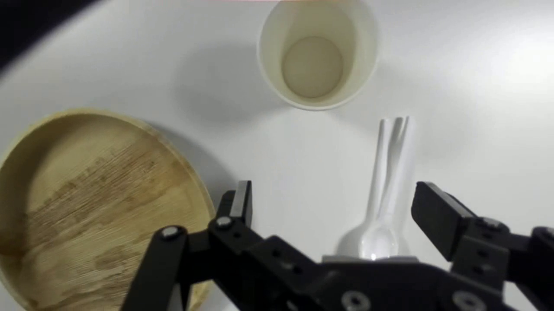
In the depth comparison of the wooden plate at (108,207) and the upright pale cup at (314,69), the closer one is the upright pale cup.
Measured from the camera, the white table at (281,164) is 0.303 m away.
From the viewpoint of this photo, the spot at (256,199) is 0.311 m away.
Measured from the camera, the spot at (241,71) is 0.293 m away.
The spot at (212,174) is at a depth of 0.311 m.
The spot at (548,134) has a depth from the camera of 0.276 m.
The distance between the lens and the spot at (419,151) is 0.288 m.
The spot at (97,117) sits 0.294 m from the camera.
